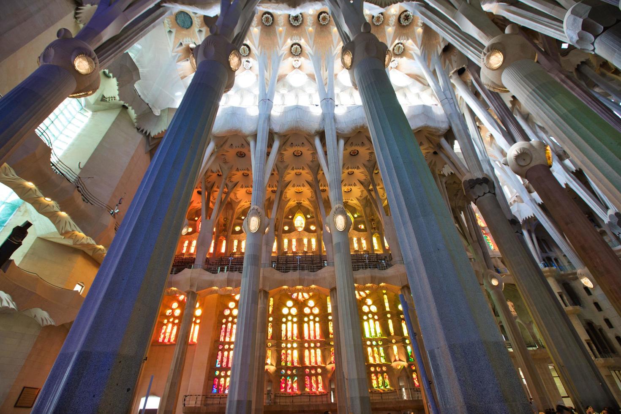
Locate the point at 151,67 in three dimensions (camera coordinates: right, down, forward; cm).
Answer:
(-815, -713, 1530)

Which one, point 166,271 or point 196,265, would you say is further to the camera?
point 196,265

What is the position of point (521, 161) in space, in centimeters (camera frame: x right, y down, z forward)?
(717, -154, 1012)

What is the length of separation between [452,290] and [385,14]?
733 inches

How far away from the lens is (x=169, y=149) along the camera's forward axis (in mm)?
4367

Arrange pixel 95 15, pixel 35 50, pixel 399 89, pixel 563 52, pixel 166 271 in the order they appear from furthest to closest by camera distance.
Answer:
pixel 399 89
pixel 563 52
pixel 35 50
pixel 95 15
pixel 166 271

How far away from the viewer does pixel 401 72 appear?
19.2 meters

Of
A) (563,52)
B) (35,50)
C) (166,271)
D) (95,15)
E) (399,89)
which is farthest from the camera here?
(399,89)

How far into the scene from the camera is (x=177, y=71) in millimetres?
16484

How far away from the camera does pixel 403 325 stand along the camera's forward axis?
64.1 ft

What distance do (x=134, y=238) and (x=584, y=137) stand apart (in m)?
6.88

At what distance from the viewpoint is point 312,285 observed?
15.7 metres

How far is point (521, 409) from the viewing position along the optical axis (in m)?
2.52

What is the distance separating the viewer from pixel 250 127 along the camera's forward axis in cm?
1655

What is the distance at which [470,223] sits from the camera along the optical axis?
21000 mm

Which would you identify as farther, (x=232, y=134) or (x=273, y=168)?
(x=273, y=168)

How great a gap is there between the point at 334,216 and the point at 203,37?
12278 mm

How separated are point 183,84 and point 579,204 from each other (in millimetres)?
26210

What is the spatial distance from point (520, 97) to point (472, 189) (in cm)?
758

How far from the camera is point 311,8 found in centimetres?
1584

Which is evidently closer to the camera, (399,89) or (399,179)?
(399,179)

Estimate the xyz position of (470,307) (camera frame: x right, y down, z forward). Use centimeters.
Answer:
(161, 101, 301)

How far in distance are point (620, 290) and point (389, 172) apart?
7.61m
